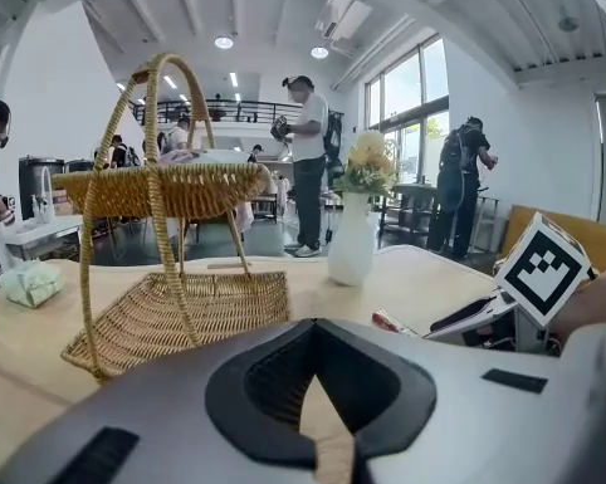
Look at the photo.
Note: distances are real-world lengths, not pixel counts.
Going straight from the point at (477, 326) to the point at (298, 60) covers 7.13 m.
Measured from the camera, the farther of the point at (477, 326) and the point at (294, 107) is the point at (294, 107).
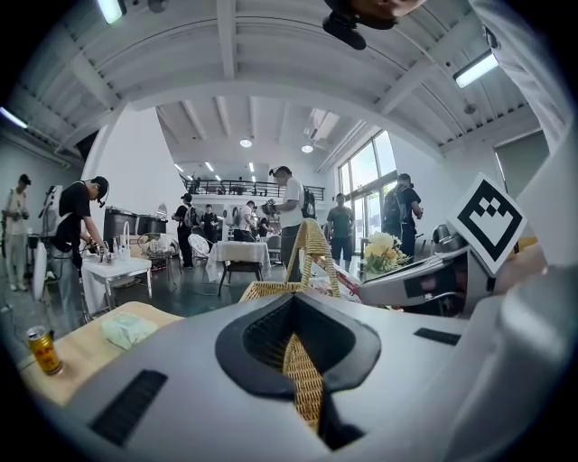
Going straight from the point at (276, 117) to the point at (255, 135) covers 1.44 m.
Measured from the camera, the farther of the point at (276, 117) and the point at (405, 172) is the point at (276, 117).
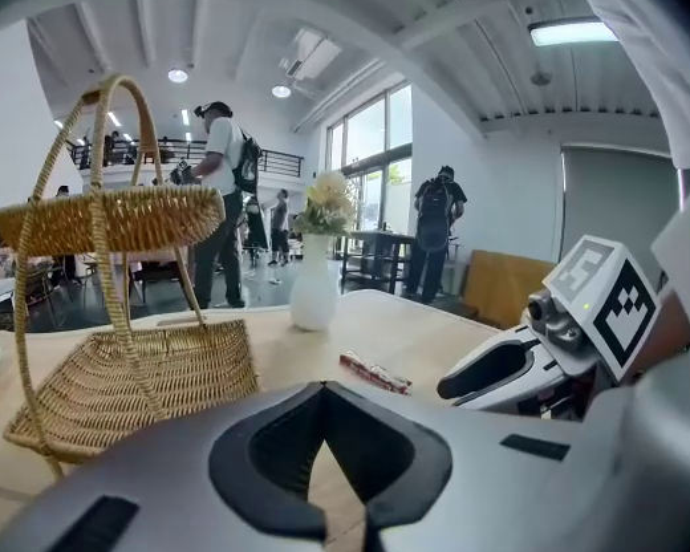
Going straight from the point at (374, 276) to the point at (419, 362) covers 2.26 m.
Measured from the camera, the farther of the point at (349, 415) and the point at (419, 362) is the point at (419, 362).
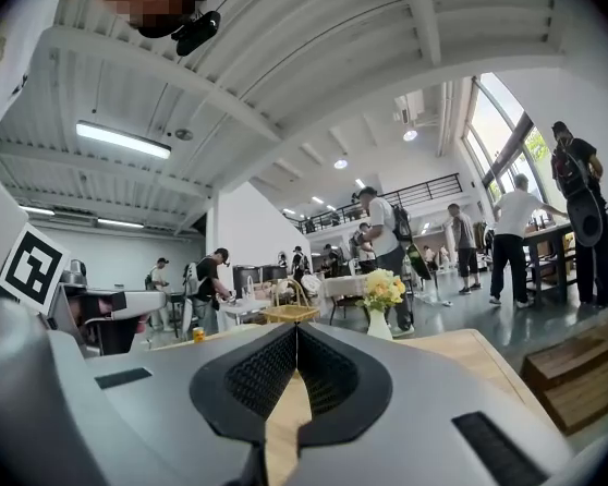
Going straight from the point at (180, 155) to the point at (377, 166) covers 6.43 m.
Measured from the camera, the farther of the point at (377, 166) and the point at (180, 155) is the point at (377, 166).
